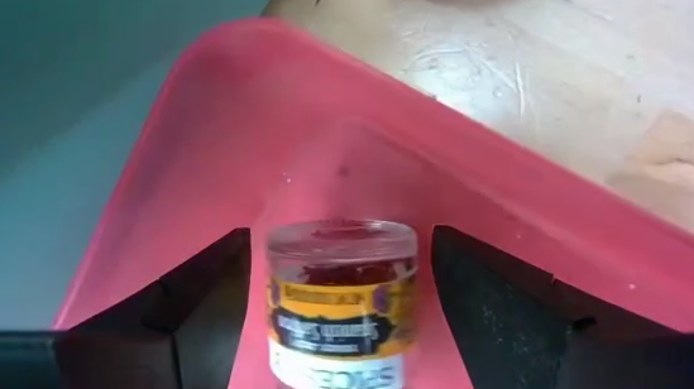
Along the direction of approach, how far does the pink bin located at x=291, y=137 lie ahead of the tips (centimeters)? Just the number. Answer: 3.3
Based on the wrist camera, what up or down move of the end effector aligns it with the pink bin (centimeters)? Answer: up 2.0
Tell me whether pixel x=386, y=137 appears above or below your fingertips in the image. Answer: above
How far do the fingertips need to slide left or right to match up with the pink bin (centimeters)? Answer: left 1.4
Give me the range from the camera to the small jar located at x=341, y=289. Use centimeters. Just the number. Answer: 9.5
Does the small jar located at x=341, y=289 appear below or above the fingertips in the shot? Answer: below
